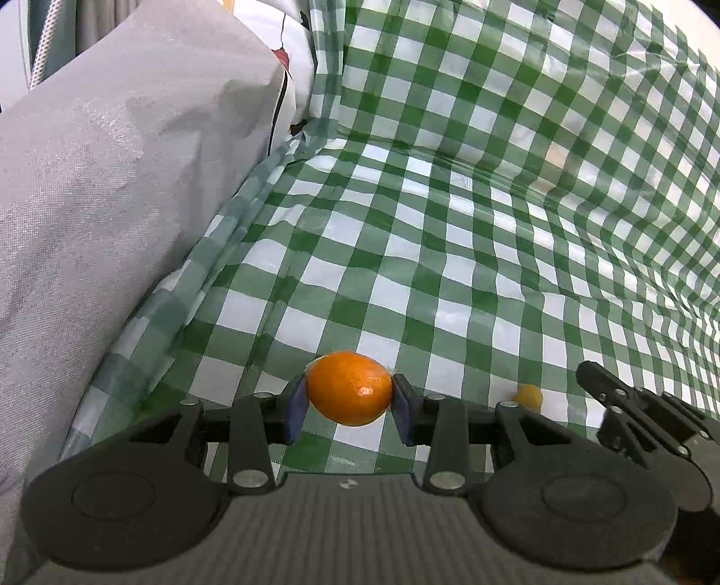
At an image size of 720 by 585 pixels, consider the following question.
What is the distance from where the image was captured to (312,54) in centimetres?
33.0

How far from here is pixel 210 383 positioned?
8.62 inches

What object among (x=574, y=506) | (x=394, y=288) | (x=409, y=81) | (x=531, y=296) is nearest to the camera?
(x=574, y=506)

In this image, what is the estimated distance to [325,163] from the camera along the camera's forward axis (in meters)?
0.397

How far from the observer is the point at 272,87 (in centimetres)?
27.5

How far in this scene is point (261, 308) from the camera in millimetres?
261

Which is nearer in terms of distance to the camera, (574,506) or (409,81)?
(574,506)

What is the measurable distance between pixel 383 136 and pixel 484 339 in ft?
1.017

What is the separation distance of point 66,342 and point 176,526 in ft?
0.520

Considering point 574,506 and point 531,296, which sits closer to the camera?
point 574,506

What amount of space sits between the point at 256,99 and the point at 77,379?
27.4 centimetres

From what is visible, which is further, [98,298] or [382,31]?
[382,31]

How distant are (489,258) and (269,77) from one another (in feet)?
0.985

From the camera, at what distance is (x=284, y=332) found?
25.4 cm

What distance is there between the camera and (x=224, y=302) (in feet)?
0.841

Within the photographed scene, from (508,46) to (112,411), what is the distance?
54.4cm

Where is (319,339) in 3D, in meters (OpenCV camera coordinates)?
(-0.024, 0.030, 0.258)

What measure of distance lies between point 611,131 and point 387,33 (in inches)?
13.71

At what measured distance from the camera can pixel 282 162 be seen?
1.191ft

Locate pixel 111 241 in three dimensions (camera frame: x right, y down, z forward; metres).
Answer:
(-0.144, -0.035, 0.161)

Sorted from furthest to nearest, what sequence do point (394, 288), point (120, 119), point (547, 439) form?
point (394, 288)
point (120, 119)
point (547, 439)

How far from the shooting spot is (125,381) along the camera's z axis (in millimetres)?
174

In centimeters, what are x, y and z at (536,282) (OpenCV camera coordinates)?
(21.7, -2.1, 34.9)
